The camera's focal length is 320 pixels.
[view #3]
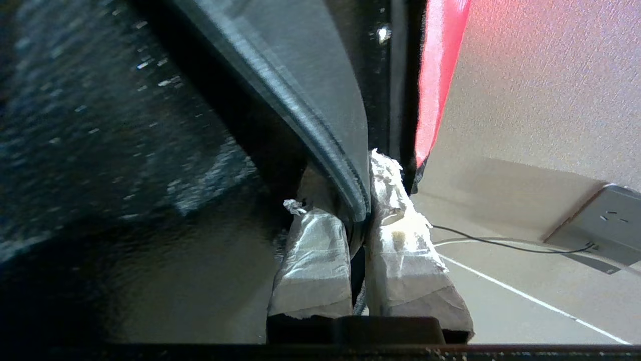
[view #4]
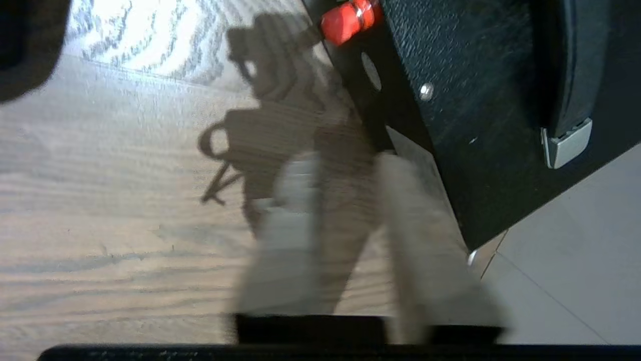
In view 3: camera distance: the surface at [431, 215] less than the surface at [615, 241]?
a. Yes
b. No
b. No
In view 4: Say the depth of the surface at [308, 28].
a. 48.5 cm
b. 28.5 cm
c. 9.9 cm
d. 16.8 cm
b. 28.5 cm
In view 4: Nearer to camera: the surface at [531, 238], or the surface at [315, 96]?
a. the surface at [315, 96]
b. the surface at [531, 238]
a. the surface at [315, 96]
